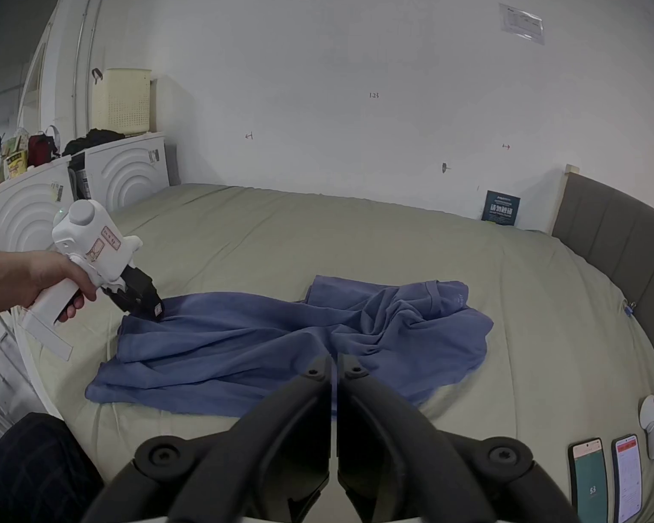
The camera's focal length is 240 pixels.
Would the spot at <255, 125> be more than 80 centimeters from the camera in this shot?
Yes

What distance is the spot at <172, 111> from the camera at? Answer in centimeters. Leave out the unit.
120.1

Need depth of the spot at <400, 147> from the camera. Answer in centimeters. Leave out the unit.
96.1

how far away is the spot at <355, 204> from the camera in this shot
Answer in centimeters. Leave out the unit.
95.8

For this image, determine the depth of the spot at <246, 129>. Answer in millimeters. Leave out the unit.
1130

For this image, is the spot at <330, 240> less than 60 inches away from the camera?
Yes

